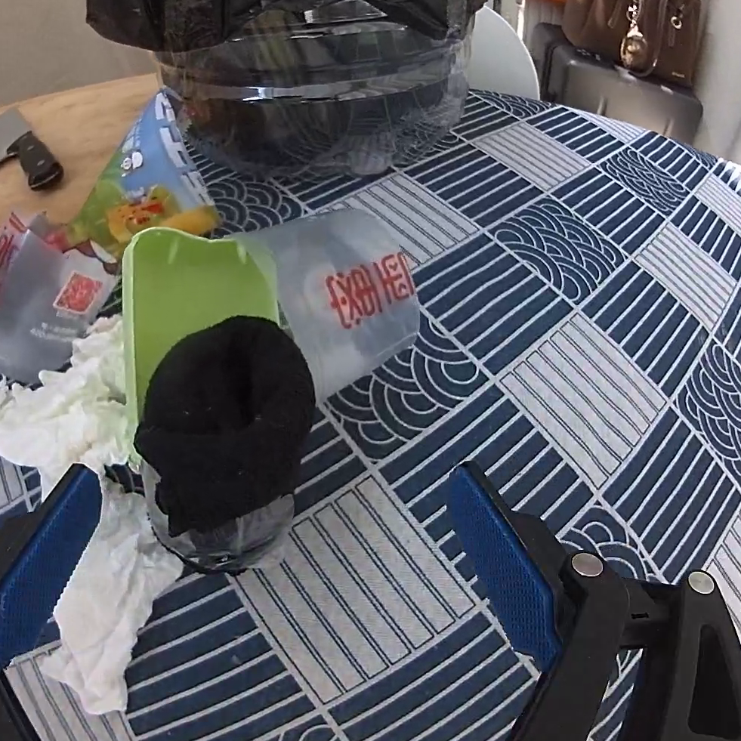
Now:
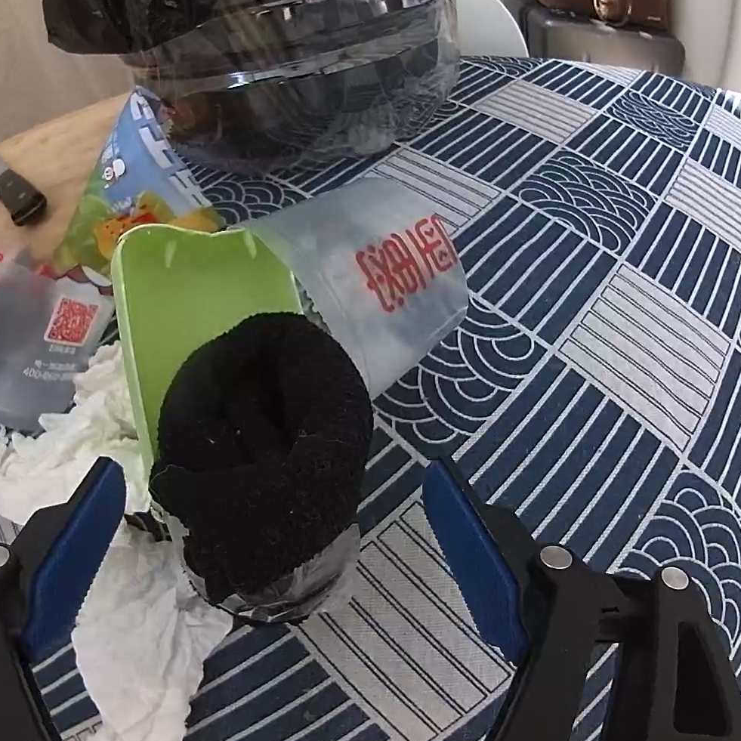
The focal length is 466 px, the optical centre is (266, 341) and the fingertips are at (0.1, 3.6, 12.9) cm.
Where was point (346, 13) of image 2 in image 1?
[365, 48]
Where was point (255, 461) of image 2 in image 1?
[219, 433]
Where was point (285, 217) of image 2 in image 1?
[274, 234]
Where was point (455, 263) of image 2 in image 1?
[412, 296]
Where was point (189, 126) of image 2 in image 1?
[206, 123]
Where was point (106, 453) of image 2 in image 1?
[95, 411]
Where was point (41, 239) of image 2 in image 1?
[55, 207]
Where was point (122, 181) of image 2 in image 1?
[138, 172]
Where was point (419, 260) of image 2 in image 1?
[380, 289]
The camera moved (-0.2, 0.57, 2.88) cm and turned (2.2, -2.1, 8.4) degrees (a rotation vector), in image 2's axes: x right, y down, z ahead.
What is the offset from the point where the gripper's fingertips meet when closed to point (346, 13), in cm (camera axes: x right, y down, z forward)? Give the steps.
Match in image 1: (365, 48)
Lens distortion: too large to triangulate
Depth ≈ 17.7 cm
Right of the camera ≈ 3.7 cm
Down from the camera ≈ -15.5 cm
Offset = (right, down, depth) - fingertips = (3.7, -15.5, 17.7) - (0.1, 3.6, 12.9) = (3.6, -19.1, 4.8) cm
If I closed now, would that point be between the fingertips? no
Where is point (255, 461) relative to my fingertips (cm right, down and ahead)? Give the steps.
Match in image 1: (219, 433)
Lens distortion: small
Without the rotation = (219, 433) rotated by (-2.2, 2.1, -8.4) degrees = (251, 456)
Disparity in y = 456 - 461 = -5 px, too small to triangulate
Depth ≈ 9.9 cm
Right of the camera = (x - centre x) × depth / focal length = (255 - 266) × 9.9 / 466 = -0.2 cm
Down from the camera = (y - centre y) × depth / focal length = (461 - 341) × 9.9 / 466 = 2.5 cm
Offset = (right, down, depth) - fingertips = (-0.2, 2.5, 9.9) - (0.1, 3.6, 12.9) = (-0.3, -1.1, -3.0) cm
If I closed now, would that point be between the fingertips? maybe
